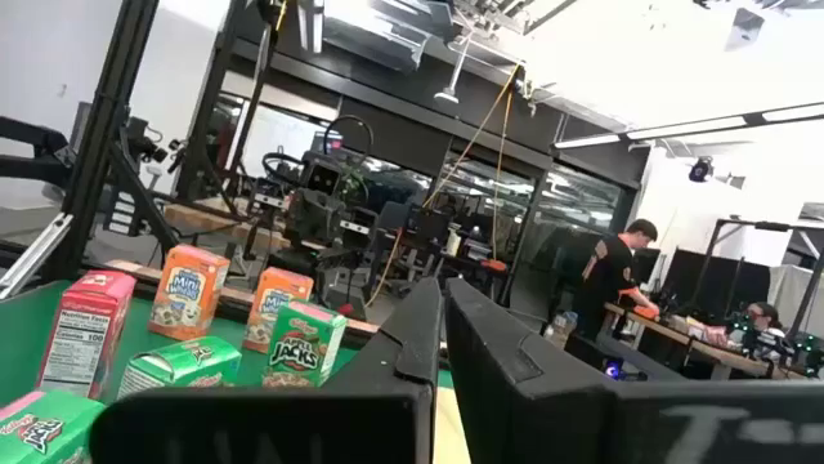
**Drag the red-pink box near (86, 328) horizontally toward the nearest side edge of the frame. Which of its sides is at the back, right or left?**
right

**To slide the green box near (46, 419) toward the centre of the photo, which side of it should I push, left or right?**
left

